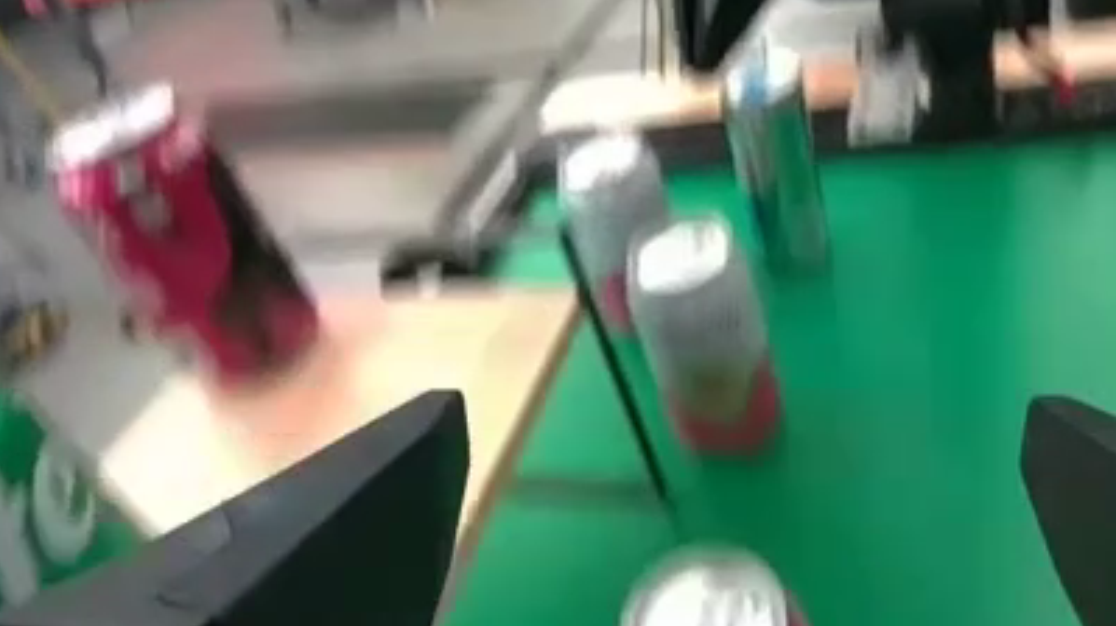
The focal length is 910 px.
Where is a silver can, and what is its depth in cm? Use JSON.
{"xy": [697, 308], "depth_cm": 44.1}
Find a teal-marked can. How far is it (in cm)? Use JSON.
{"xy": [764, 82], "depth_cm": 55.6}
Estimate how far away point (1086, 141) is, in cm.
65.1
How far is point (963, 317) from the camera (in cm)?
54.3
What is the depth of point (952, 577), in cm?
41.1
